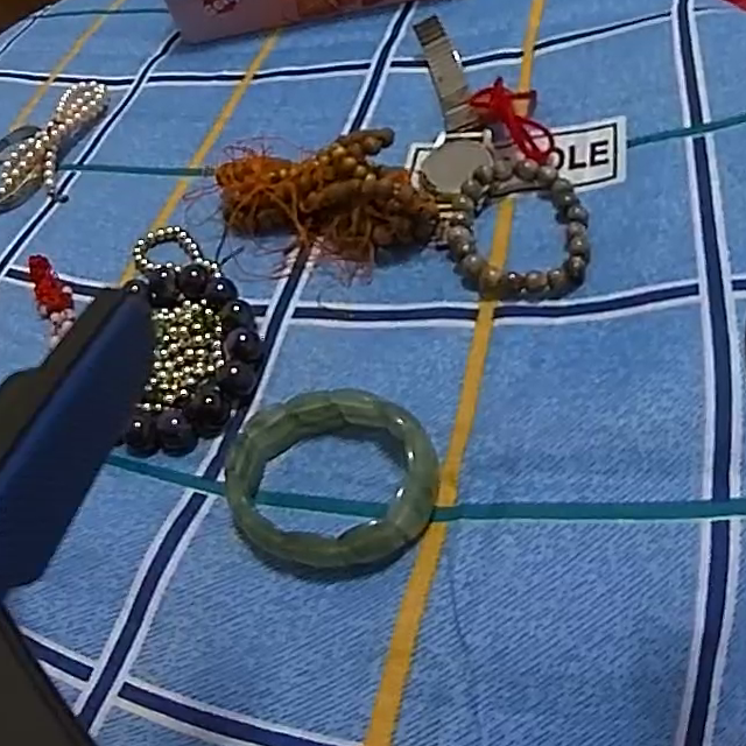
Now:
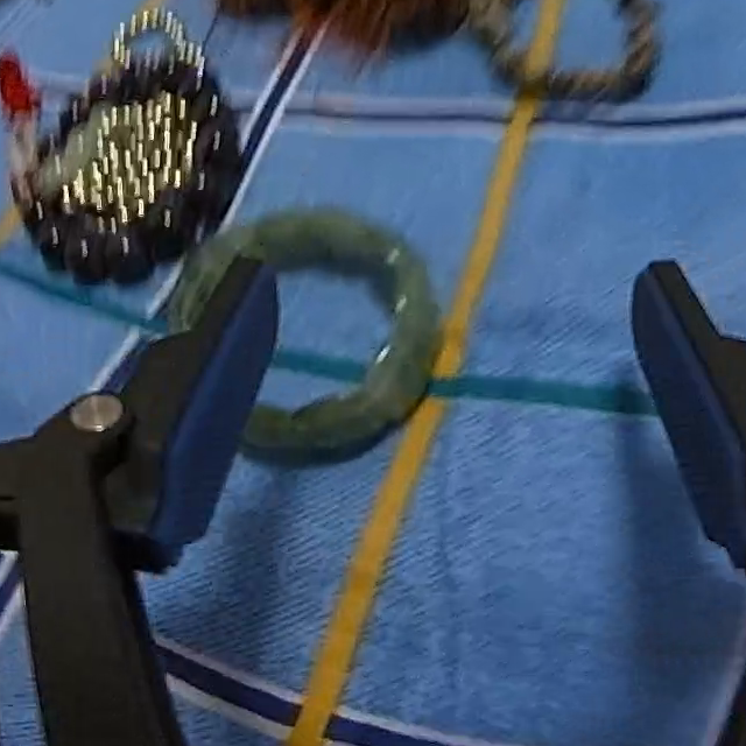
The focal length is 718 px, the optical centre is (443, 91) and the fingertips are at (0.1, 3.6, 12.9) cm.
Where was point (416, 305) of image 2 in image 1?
[422, 457]
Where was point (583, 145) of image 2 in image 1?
[536, 329]
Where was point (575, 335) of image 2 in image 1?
[540, 469]
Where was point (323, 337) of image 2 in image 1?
[348, 485]
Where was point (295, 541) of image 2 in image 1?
[344, 632]
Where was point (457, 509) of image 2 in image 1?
[465, 597]
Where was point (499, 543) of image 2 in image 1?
[499, 617]
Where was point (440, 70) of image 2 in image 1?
[418, 277]
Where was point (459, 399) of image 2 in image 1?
[458, 521]
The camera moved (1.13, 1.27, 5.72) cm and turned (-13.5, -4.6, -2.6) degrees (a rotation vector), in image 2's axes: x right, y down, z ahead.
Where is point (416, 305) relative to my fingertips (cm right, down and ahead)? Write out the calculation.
In image 1: (422, 457)
Lens distortion: too large to triangulate
Estimated depth: about 15.1 cm
Right of the camera: about -0.6 cm
Down from the camera: about 4.7 cm
Offset = (right, down, depth) - fingertips = (-0.6, 4.7, 15.1) - (0.1, 3.6, 12.9) = (-0.7, 1.1, 2.2) cm
If I closed now, would that point be between the fingertips? no
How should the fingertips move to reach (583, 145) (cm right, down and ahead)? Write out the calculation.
In image 1: (536, 329)
Lens distortion: too large to triangulate
Estimated depth: about 18.0 cm
Right of the camera = (x - centre x) * depth / focal length = (583 - 443) * 18.0 / 718 = 3.5 cm
Down from the camera = (y - centre y) * depth / focal length = (145 - 91) * 18.0 / 718 = 1.4 cm
Offset = (right, down, depth) - fingertips = (3.5, 1.4, 18.0) - (0.1, 3.6, 12.9) = (3.4, -2.2, 5.1) cm
If I closed now, would that point be between the fingertips? no
